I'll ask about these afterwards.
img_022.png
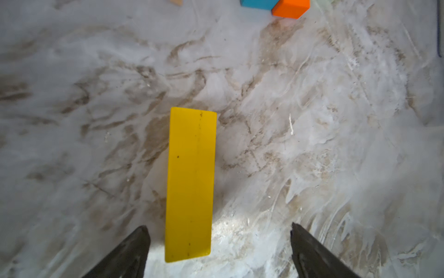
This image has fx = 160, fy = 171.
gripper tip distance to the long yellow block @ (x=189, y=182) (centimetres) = 3.4
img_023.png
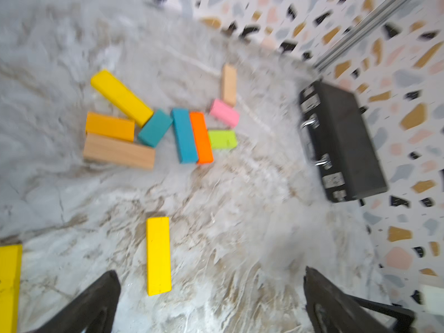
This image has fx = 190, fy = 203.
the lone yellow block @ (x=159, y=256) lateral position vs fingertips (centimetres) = left 7.0
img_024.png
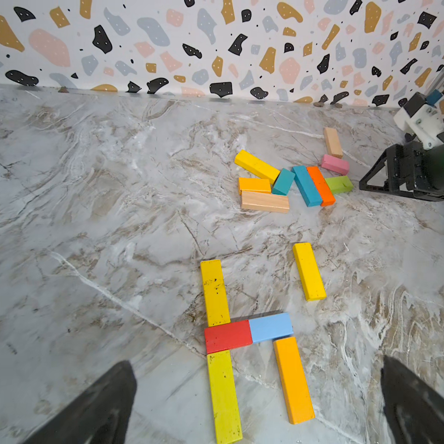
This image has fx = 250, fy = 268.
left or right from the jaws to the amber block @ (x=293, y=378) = right
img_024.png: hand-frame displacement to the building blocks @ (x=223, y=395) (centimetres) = left 3.9, then down 20.6, then forward 11.8
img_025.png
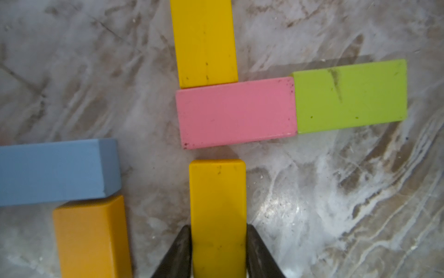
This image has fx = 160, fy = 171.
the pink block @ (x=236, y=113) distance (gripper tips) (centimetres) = 6.8
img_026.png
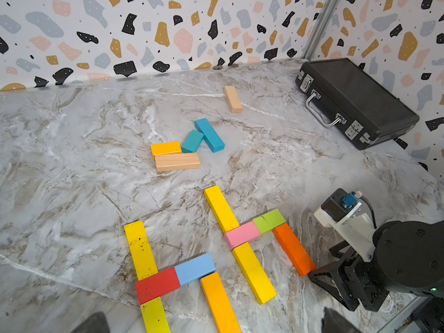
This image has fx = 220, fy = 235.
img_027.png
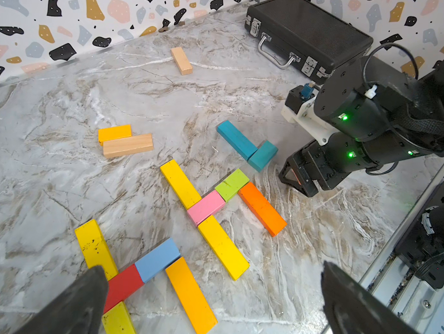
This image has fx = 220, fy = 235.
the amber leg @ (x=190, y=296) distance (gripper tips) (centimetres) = 23.7
